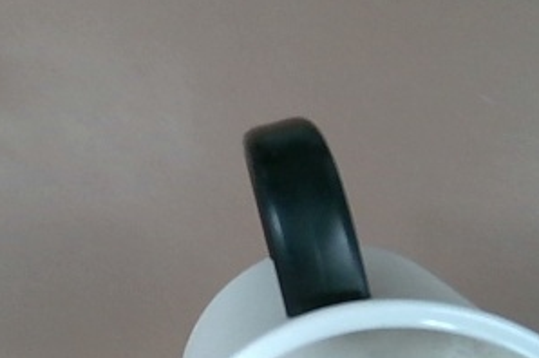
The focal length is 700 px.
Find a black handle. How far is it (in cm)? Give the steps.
Pixel: (301, 201)
Edge pixels: (263, 225), (346, 203)
Size in pixels = sqrt((346 - 263)^2 + (225 - 203)^2) = 86 px
True size ≈ 1.5 cm
Distance = focal length * true size / size in pixels = 700 * 1.5 / 86 = 12.2 cm
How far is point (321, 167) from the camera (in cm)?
12.5
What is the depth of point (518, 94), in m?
0.437
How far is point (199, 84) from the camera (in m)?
0.470
